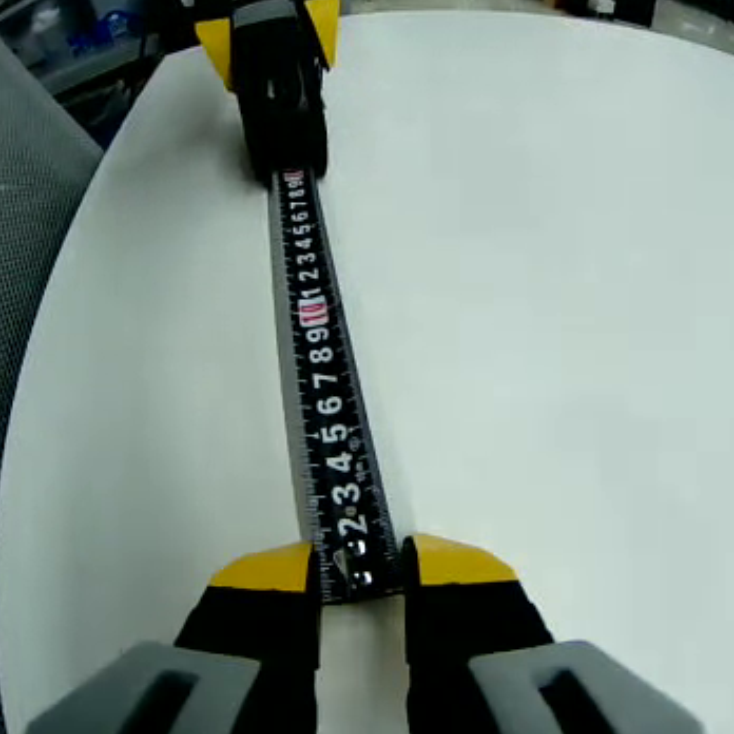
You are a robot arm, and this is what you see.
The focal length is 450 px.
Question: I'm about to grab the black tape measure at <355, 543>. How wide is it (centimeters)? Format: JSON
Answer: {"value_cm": 2.5}

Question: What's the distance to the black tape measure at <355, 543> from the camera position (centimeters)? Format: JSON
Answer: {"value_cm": 11.1}

